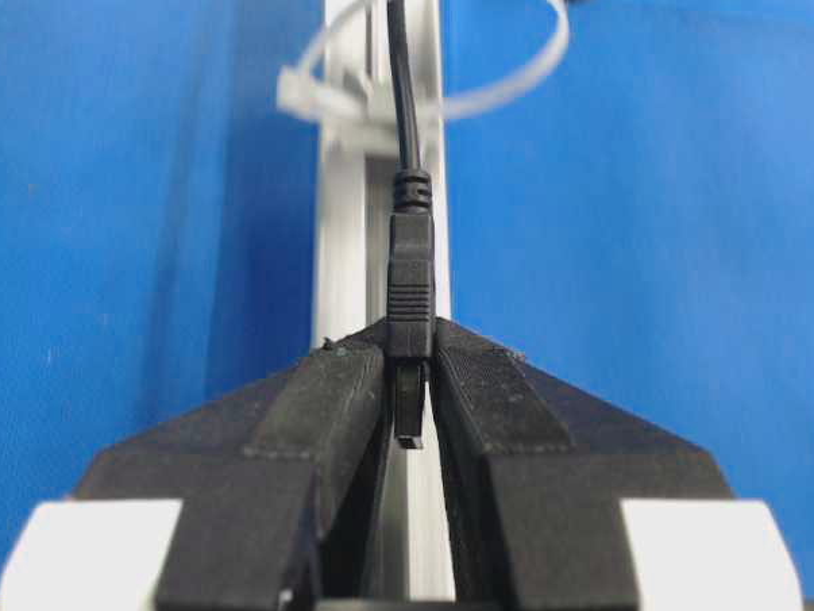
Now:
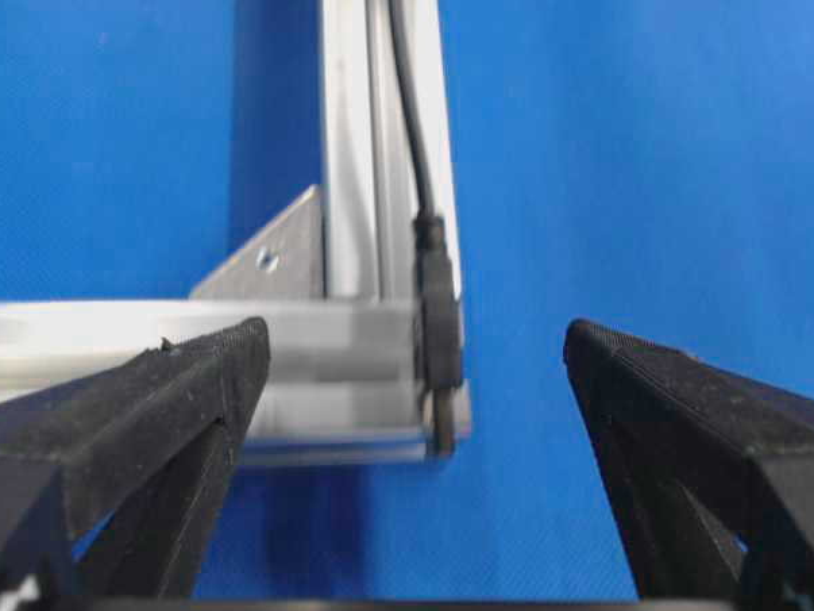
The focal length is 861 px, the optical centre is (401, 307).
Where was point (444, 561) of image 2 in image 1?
out of view
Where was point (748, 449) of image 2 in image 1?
on the gripper
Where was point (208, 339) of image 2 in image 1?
on the gripper
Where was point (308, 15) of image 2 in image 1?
[302, 318]
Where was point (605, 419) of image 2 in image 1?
on the gripper
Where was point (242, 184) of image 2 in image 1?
hidden
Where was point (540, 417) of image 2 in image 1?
out of view
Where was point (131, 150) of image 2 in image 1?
hidden
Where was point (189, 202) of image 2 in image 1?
hidden
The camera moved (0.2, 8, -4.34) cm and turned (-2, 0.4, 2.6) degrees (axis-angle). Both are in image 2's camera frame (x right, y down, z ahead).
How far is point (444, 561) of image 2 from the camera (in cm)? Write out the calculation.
Same point in image 1: out of view, so can't triangulate
Depth by eye ≈ 19.2 cm
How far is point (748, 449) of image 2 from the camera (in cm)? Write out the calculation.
Same point in image 1: it moves with the camera, so can't triangulate
Depth by eye ≈ 8.7 cm
